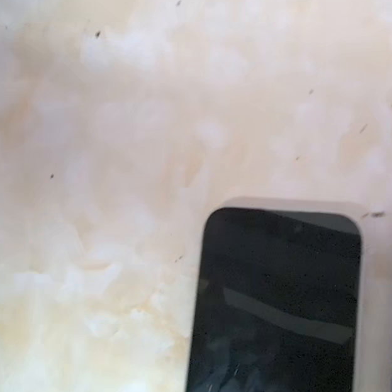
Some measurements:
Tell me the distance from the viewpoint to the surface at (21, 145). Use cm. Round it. approx. 25 centimeters
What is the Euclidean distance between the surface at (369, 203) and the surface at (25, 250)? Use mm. approx. 171 millimeters
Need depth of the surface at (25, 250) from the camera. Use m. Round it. approx. 0.23 meters
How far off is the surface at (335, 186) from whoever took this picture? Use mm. approx. 179 millimeters
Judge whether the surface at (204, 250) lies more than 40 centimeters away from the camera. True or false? false
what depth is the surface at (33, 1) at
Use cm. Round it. approx. 27 centimeters
